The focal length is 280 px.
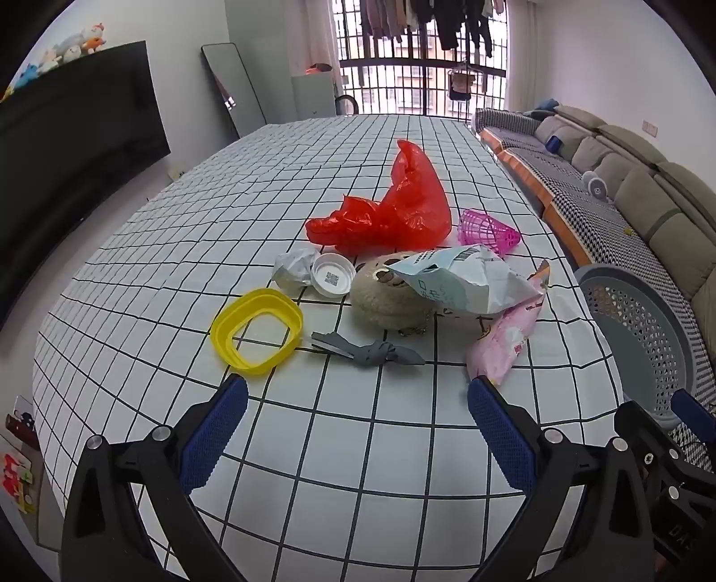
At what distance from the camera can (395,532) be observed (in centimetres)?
11.3

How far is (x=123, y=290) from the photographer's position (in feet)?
0.92

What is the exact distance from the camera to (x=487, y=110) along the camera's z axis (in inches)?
79.68

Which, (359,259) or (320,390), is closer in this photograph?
(320,390)

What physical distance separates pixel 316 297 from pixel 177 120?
1.91 meters

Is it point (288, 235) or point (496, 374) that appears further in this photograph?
point (288, 235)

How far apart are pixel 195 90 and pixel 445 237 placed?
2.17 metres

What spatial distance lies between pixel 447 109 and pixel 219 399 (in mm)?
4213

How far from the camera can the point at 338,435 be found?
159mm

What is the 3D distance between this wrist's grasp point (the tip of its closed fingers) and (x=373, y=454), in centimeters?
6.4

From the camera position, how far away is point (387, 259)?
21.1cm

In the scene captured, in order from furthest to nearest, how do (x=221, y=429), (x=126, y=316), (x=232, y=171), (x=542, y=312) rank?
(x=232, y=171) → (x=126, y=316) → (x=542, y=312) → (x=221, y=429)

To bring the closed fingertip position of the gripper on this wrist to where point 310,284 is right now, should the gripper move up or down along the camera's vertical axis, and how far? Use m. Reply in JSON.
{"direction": "up", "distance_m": 0.047}

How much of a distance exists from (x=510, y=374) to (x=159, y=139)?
1832 millimetres

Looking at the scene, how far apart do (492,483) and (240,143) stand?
3.452ft

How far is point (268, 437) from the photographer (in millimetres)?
159

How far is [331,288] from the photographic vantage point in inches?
9.33

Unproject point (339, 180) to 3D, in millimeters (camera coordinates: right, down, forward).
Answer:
(-31, -195, 422)

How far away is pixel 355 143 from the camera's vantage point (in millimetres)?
588

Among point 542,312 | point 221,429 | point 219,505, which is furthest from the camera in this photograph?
point 542,312

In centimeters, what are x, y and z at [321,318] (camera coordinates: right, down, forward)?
(-3.1, 1.6, 22.6)

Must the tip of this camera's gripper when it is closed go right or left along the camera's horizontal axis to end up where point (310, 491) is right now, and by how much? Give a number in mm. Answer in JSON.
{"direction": "left", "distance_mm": 28}

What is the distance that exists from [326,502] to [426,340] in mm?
136

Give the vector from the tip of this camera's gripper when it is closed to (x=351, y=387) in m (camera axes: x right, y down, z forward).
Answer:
(-0.005, 0.025, 0.052)

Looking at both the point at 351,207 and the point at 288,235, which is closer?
the point at 351,207

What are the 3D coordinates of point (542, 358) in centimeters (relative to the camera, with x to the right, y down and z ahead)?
(14.6, 4.7, 17.9)

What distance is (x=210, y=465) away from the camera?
0.07m
